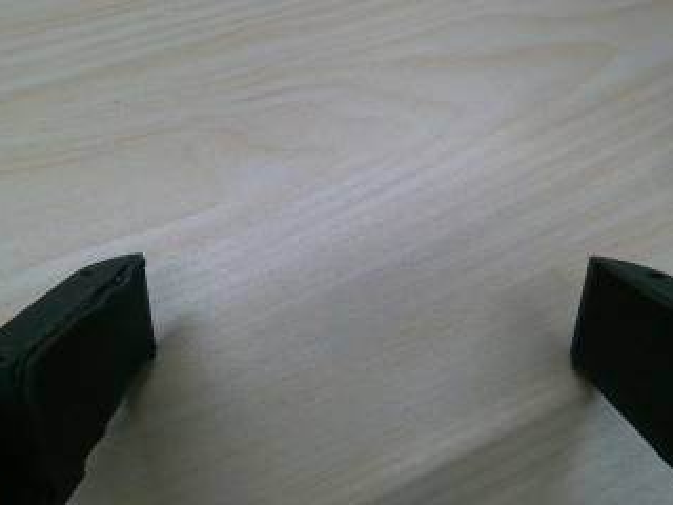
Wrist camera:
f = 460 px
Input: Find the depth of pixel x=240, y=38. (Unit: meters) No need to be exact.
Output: about 0.14 metres
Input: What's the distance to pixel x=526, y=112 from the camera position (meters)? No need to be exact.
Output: about 0.13 metres
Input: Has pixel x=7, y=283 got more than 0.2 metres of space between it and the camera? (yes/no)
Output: no
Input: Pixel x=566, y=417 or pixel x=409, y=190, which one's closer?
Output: pixel x=566, y=417
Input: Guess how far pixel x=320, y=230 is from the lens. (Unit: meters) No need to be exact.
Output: about 0.11 metres
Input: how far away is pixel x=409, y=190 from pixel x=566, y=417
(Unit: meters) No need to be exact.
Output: about 0.06 metres
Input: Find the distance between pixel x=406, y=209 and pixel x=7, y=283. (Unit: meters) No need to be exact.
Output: about 0.10 metres
